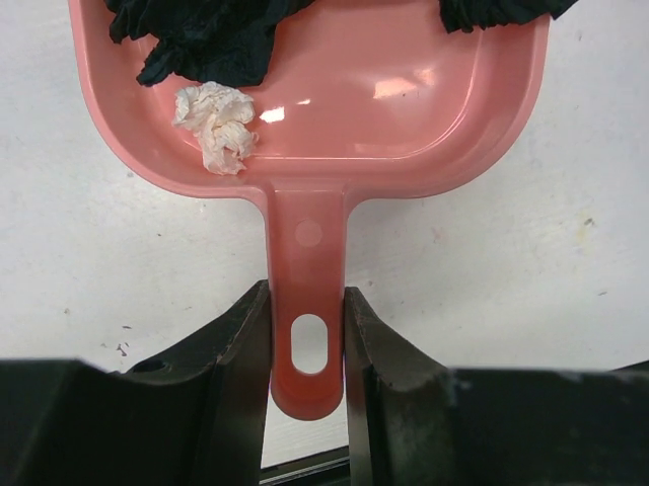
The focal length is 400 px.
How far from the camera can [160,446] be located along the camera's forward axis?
0.171 ft

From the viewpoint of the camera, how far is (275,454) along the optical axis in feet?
0.893

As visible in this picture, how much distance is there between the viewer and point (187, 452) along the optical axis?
5.9 centimetres

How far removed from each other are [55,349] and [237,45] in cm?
23.4

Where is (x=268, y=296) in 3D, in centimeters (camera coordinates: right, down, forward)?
(-1.7, 1.5, 12.7)

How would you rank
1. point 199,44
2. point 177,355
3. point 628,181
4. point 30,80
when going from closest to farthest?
point 177,355 < point 199,44 < point 30,80 < point 628,181

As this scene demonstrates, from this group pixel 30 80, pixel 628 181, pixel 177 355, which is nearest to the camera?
pixel 177 355

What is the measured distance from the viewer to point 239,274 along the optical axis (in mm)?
254

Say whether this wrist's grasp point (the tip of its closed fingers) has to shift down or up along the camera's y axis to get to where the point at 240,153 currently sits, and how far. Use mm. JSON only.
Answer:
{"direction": "up", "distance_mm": 50}

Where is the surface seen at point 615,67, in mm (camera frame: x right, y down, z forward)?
(182, -112, 245)

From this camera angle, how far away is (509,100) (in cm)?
12.7

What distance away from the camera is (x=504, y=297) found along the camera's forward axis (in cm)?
26.3

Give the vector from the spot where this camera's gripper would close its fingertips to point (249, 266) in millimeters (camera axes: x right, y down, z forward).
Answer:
(-41, -5, 104)

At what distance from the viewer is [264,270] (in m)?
0.255

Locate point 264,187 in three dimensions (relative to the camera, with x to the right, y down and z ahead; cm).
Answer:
(-1.9, -1.9, 13.0)

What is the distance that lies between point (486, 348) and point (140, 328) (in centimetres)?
22.9

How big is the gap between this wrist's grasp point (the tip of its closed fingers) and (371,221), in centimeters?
11.4

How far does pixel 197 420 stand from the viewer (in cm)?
5.7

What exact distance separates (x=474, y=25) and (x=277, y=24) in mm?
65

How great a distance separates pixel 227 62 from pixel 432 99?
72mm

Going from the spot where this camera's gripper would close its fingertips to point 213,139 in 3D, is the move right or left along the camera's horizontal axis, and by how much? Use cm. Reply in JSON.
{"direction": "left", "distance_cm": 3.3}

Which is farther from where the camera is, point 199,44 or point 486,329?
point 486,329

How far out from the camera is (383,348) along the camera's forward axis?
87 mm

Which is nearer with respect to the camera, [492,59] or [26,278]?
[492,59]

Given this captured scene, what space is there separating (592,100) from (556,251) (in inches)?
3.83

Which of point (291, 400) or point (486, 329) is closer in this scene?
point (291, 400)

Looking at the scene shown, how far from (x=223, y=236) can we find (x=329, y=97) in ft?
0.446
